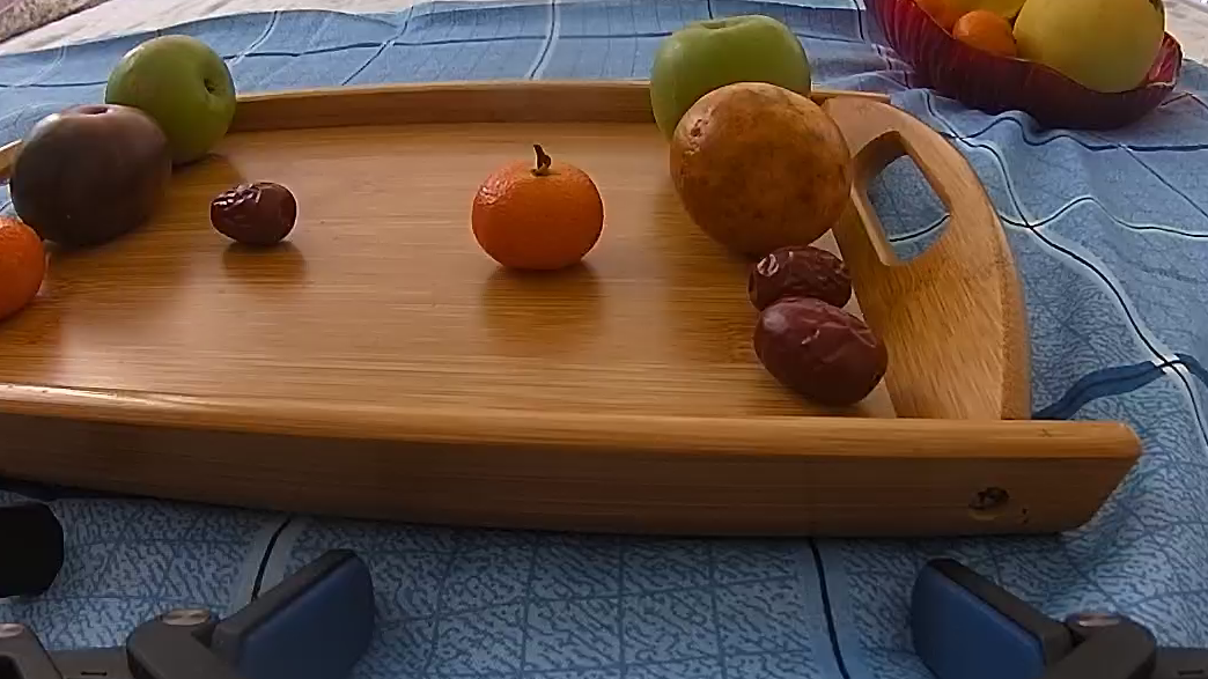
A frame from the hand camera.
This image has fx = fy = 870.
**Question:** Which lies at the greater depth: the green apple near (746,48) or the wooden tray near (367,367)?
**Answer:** the green apple

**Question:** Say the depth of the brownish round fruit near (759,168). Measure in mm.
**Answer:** 224 millimetres

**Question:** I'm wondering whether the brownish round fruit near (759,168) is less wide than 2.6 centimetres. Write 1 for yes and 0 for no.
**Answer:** 0

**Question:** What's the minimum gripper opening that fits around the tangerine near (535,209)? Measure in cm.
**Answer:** 3.4 centimetres

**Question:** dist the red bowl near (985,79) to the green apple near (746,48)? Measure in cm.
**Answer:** 20.4 centimetres

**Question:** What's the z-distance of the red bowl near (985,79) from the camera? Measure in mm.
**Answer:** 416 millimetres

